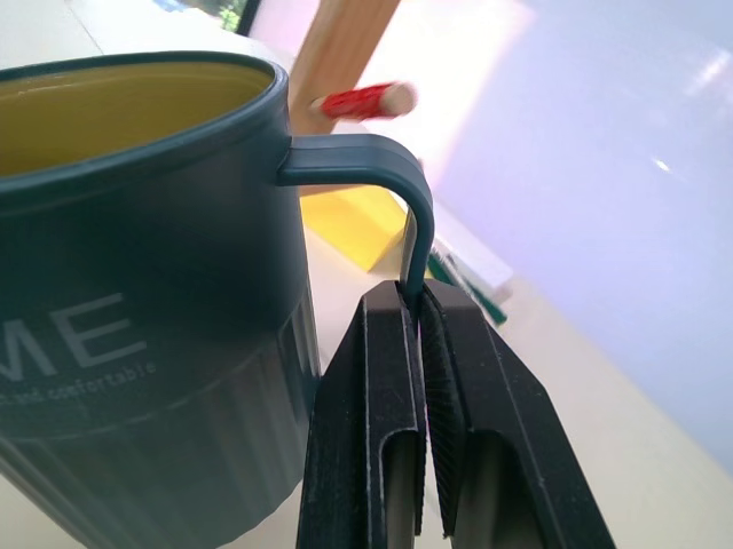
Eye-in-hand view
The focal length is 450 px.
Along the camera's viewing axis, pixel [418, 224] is 8.1cm out.
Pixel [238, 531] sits 10.8cm from the camera.
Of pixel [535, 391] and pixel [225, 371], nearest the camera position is pixel [535, 391].
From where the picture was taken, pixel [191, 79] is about 11.4cm away.
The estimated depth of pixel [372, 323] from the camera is 7.5cm.
